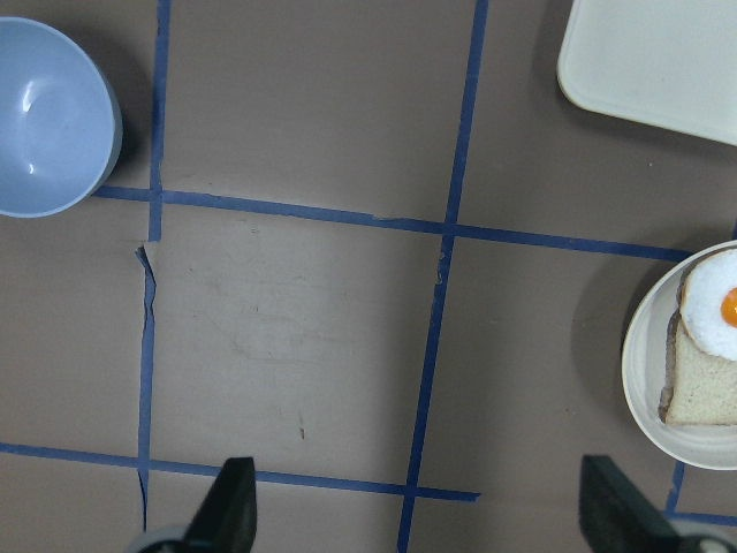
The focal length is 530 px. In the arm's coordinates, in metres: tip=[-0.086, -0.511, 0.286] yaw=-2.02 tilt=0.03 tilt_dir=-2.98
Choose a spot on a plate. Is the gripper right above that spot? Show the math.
Plate: pixel (699, 446)
Going straight down, the gripper lands at: (382, 298)
Error right in the picture ≈ 0.273 m
Error up in the picture ≈ -0.134 m
Picture right, in the arm's axes = (cos(yaw), sin(yaw)) = (cos(-2.02), sin(-2.02)) = (-0.434, -0.901)
Picture up, in the arm's axes = (-sin(yaw), cos(yaw)) = (0.901, -0.434)
Move = error right × picture right + error up × picture up = 0.273 × (-0.434, -0.901) + (-0.134) × (0.901, -0.434) = (-0.239, -0.188) m
Target = tip + move = (-0.086, -0.511) + (-0.239, -0.188) = (-0.325, -0.699) m
Length of the move = √((-0.239)² + (-0.188)²) = 0.304 m
Lined up (within 0.02 m)? 0.304 ≥ 0.02, so no
